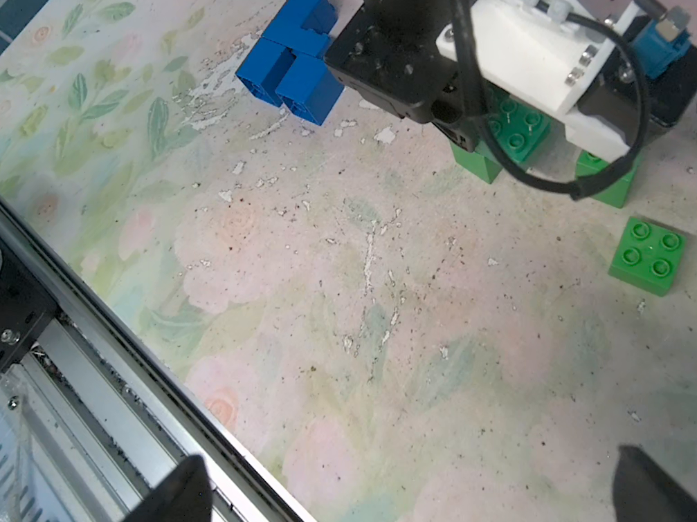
Operator: Does the green square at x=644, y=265 fall inside the right half of the frame?
Robot: Yes
Operator: In standard image coordinates, is the x value of the green square less than half the image width?
Robot: No
